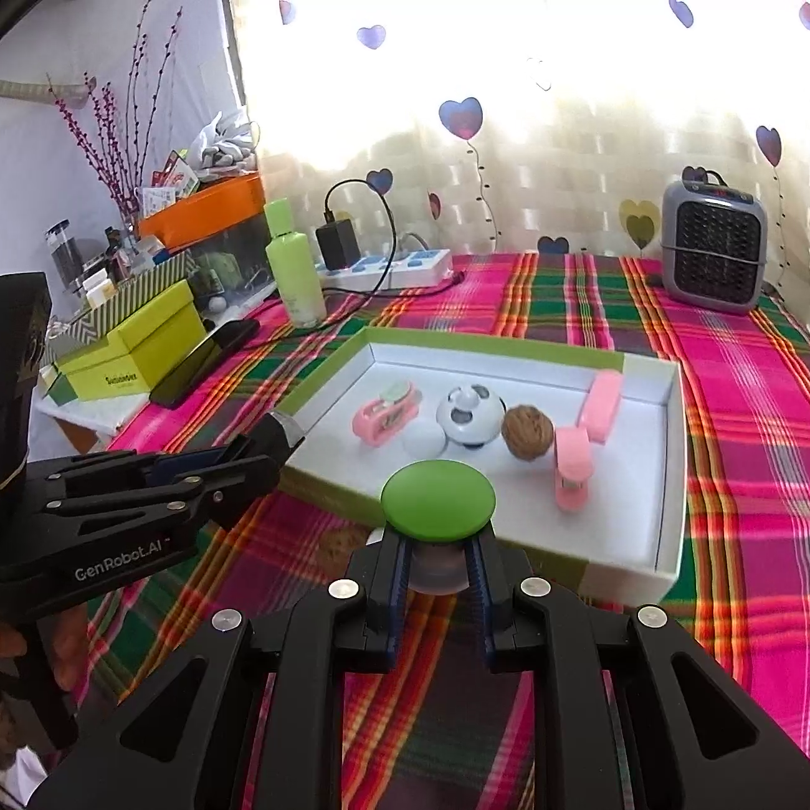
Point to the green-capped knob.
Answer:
438,499
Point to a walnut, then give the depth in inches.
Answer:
527,433, 8.0 inches
